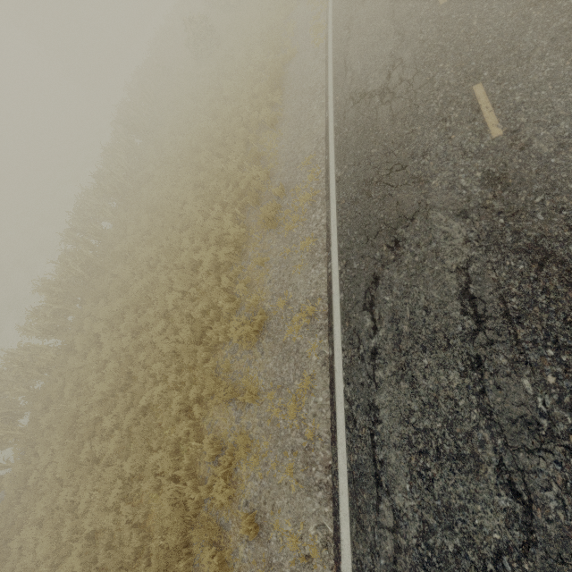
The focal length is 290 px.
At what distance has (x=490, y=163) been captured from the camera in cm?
561

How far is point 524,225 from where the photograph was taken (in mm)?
4840

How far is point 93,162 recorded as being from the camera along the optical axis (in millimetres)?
28359

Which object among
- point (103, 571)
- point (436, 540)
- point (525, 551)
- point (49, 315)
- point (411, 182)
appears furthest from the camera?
point (49, 315)

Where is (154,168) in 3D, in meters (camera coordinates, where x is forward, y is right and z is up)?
(16.09, -7.42, 6.61)

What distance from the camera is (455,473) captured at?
405 cm

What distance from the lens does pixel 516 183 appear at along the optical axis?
519 cm

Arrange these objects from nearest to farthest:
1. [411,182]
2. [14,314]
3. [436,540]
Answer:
[436,540]
[411,182]
[14,314]

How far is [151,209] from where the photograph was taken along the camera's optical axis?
14195mm

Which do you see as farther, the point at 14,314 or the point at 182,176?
the point at 14,314

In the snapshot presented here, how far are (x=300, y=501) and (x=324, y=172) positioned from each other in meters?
8.05

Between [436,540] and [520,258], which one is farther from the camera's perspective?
[520,258]

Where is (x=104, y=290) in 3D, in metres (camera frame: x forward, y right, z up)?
(13.32, -8.47, -0.23)

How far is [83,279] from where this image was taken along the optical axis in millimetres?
13812

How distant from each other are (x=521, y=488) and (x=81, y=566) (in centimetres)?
957

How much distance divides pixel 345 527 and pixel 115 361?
8.78 meters

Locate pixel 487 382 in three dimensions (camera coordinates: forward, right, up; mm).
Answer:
(4258, 3000, -1444)

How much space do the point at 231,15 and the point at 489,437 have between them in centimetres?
2769

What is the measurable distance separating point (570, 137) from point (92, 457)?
14.1 meters

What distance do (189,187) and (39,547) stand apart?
12809mm

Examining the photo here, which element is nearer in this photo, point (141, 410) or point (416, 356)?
point (416, 356)

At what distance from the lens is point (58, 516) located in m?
8.44
